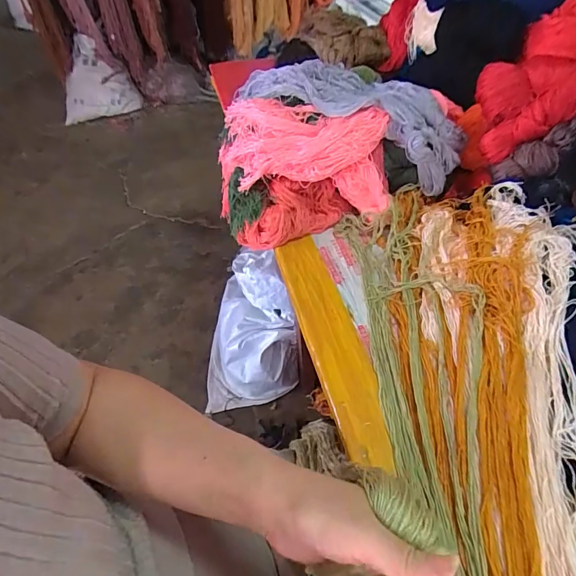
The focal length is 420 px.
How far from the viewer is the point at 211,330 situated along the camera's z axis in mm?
1291

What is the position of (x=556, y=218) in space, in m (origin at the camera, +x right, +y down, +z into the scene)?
(0.351, -0.091, 0.530)

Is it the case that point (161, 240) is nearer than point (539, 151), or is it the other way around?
point (539, 151)

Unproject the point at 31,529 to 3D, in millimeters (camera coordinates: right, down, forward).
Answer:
(-131, 123, 220)

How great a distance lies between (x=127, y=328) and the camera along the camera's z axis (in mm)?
1315

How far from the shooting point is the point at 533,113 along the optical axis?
1.904 ft

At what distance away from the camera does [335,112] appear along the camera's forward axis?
2.146 ft

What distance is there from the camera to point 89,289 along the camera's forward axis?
4.630 feet

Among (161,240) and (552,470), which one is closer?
(552,470)

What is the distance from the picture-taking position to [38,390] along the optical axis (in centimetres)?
29.9

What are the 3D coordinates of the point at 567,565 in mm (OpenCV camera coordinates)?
(213, 211, 312)

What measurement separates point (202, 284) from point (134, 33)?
1.615m

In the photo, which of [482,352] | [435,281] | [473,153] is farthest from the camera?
[473,153]

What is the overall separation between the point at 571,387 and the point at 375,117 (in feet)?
1.483

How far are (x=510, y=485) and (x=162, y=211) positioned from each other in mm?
1666

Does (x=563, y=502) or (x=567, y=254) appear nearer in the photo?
(x=563, y=502)

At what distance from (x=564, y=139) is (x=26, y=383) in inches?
26.68

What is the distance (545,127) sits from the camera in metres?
0.572

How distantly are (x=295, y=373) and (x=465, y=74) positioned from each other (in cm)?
79.2

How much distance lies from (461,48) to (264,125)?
44.8cm

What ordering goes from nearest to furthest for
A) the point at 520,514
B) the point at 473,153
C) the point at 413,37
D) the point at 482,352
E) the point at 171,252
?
1. the point at 520,514
2. the point at 482,352
3. the point at 473,153
4. the point at 413,37
5. the point at 171,252

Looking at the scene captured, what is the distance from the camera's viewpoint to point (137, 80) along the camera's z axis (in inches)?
93.46

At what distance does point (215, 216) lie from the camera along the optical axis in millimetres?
1618
